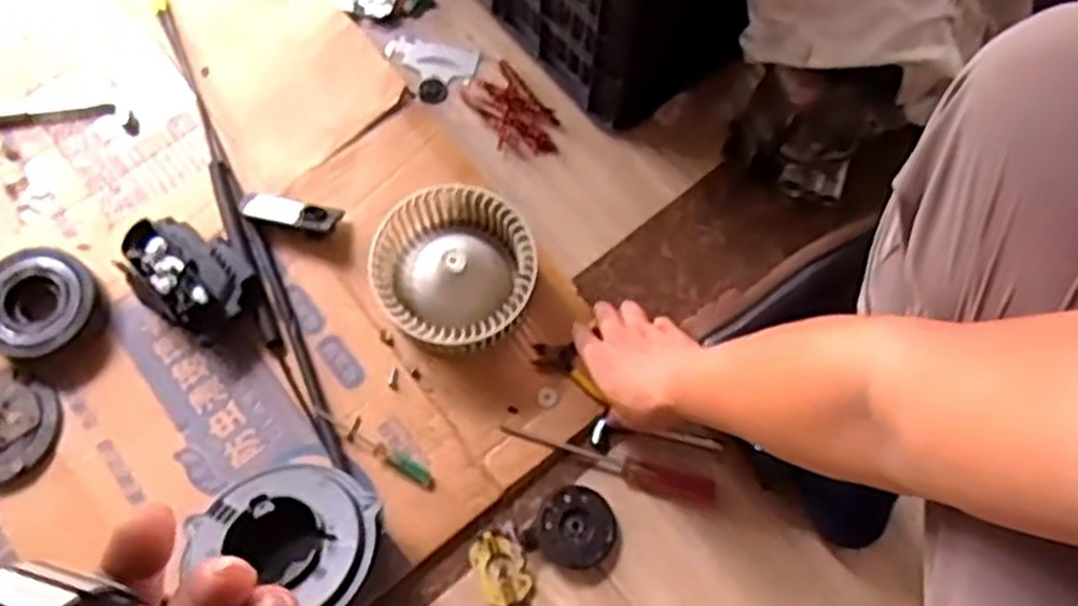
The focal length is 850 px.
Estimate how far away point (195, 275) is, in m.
0.740
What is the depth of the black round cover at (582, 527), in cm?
74.3
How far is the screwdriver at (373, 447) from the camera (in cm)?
74.0
